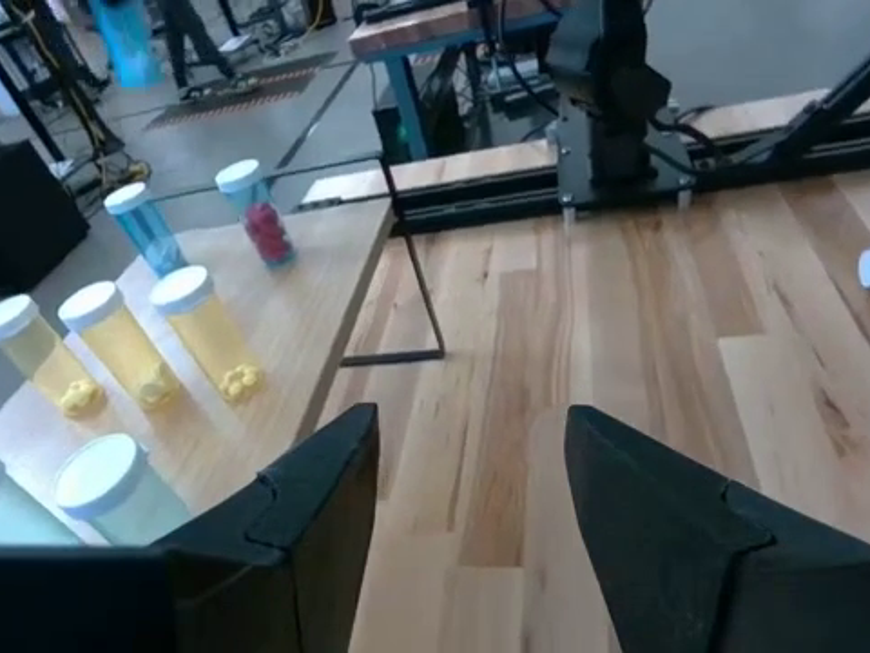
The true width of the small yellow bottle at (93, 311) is 2.3 cm.
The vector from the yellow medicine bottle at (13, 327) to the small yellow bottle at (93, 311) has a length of 5.1 cm.
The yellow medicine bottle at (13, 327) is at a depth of 26.8 cm.
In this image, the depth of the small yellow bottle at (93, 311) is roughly 25.1 cm.
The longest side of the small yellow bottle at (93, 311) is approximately 6.4 cm.
